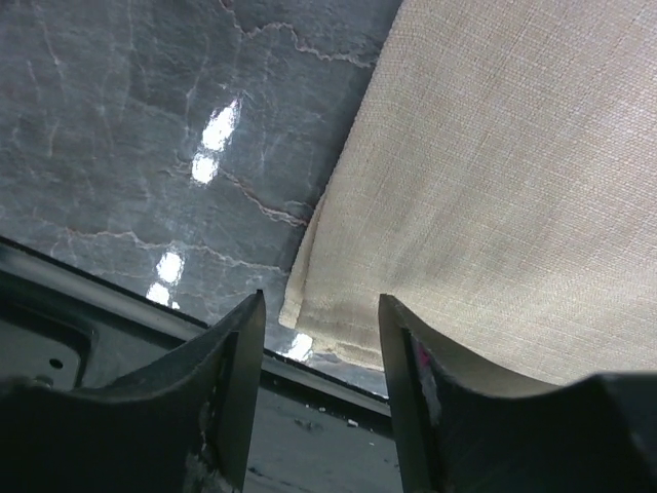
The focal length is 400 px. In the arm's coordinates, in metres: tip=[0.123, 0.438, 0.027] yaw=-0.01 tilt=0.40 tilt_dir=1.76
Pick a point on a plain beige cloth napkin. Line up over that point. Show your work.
Plain beige cloth napkin: at (489, 199)
Going straight down, the gripper lands at: (324, 282)
Error right in the image ≈ 0.058 m
Error up in the image ≈ 0.037 m
Image right, in the arm's axes = (cos(yaw), sin(yaw)) = (cos(-0.01), sin(-0.01)) = (1.000, -0.010)
Image up, in the arm's axes = (-sin(yaw), cos(yaw)) = (0.010, 1.000)
Move = error right × image right + error up × image up = 0.058 × (1.000, -0.010) + 0.037 × (0.010, 1.000) = (0.058, 0.036) m
New position = tip + move = (0.123, 0.438) + (0.058, 0.036) = (0.181, 0.474) m
Distance to move = √(0.058² + 0.036²) = 0.068 m
Lined up before moving (within 0.02 m)? 0.068 ≥ 0.02, so no
